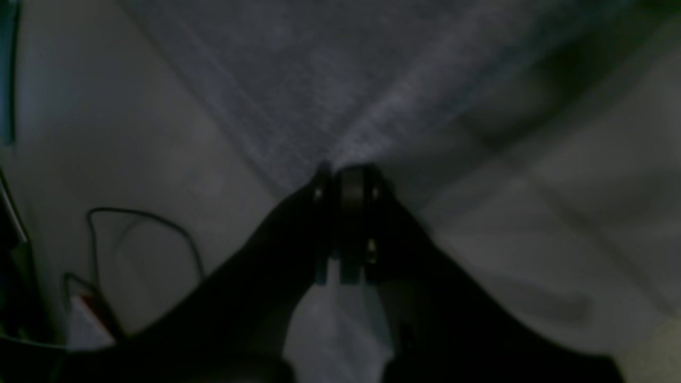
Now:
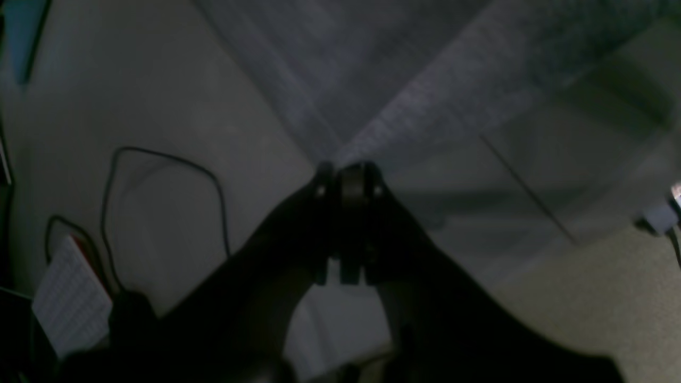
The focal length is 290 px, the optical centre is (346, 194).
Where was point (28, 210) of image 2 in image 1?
[46, 266]
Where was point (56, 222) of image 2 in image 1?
[70, 279]
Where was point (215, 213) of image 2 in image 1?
[194, 274]
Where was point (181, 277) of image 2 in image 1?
hidden
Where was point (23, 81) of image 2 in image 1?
[10, 141]
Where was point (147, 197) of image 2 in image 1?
[131, 254]
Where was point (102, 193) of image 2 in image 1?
[96, 250]
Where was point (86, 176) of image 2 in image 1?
[79, 233]
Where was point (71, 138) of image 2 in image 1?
[57, 195]
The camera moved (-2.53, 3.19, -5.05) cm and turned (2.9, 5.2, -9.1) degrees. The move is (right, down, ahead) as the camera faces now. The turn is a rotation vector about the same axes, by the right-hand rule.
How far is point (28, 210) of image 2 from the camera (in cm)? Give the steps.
Same point in image 1: (46, 266)
Lens distortion: too large to triangulate
Depth ≈ 46.8 cm
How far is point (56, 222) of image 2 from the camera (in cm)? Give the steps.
Same point in image 1: (70, 279)
Lens distortion: small
Without the rotation = (70, 279) rotated by (-2.9, -5.2, 9.1) degrees = (-2, 252)
Parallax in x = -2 − 56 = -58 px
Pixels from centre = -2 − 346 = -348 px
Depth = (focal length × move right − pixels from centre × move ahead) ÷ parallax = (290 × (-2.53) − (-348) × (-5.05)) ÷ (-58) = (-733.7 − 1757.4) ÷ (-58) = -2491.1 ÷ (-58) = 42.9 cm
